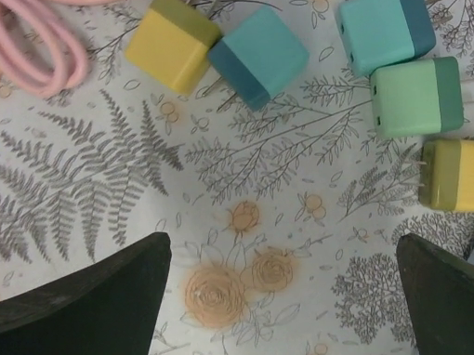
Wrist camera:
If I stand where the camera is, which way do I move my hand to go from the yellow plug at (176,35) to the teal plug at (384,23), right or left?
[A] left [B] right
[B]
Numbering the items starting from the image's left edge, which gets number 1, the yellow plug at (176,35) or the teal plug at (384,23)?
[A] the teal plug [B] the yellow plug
[B]
